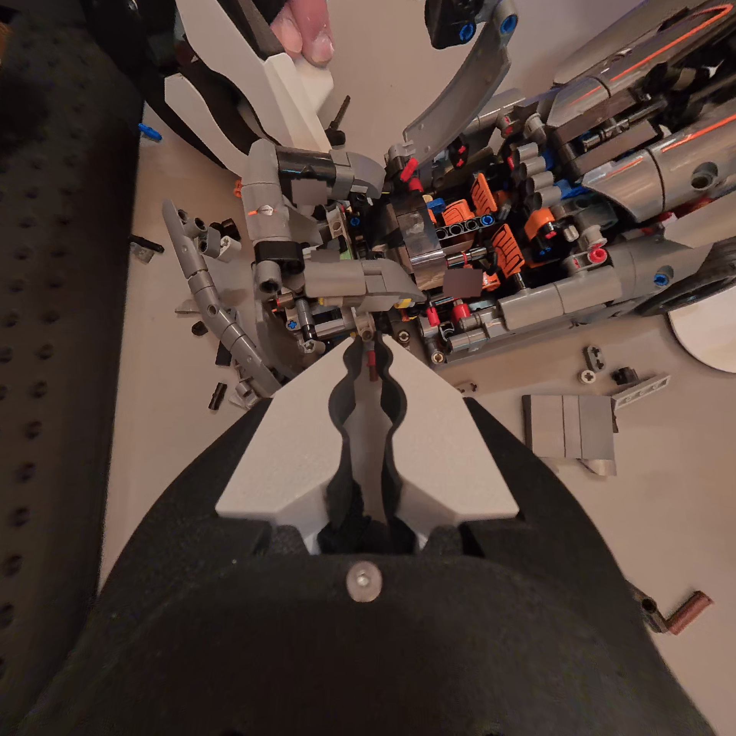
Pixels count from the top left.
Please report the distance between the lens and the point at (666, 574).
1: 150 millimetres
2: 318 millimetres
1
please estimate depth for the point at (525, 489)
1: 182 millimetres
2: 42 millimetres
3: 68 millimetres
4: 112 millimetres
3
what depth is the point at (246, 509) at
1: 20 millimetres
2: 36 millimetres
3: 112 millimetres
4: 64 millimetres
4
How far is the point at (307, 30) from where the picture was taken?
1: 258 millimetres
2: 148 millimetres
2
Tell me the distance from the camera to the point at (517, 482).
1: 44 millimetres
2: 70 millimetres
2
